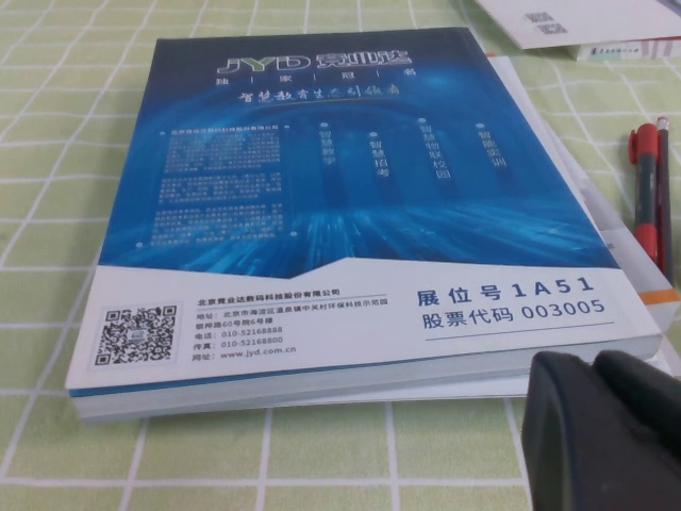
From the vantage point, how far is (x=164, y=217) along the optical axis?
293 mm

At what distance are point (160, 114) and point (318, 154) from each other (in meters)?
0.098

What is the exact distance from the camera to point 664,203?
1.160 feet

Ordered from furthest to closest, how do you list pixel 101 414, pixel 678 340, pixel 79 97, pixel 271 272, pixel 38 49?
pixel 38 49, pixel 79 97, pixel 678 340, pixel 271 272, pixel 101 414

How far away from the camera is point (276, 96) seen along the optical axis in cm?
37.5

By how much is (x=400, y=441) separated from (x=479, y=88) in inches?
8.72

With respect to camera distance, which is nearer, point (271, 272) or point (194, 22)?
point (271, 272)

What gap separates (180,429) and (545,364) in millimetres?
184

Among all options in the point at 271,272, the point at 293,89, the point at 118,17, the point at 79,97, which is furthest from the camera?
the point at 118,17

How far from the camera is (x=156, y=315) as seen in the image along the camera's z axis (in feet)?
0.818

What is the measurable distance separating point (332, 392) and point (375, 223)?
3.27 inches

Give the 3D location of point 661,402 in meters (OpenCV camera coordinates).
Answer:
(0.046, 0.020, 0.092)

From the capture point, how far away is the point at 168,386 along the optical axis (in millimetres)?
228

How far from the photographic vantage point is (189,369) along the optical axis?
231 mm

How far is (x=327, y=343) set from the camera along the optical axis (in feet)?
0.782

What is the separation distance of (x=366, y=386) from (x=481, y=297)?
0.057m

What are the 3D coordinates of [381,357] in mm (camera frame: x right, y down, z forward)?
(17, 34, 234)

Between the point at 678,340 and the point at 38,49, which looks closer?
the point at 678,340

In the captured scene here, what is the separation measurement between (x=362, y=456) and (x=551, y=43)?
382mm

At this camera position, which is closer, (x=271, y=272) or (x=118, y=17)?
(x=271, y=272)

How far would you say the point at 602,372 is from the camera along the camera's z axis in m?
0.103

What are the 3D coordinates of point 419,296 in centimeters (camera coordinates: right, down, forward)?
(3.4, 1.3, 25.4)

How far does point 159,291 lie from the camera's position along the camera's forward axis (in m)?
0.259
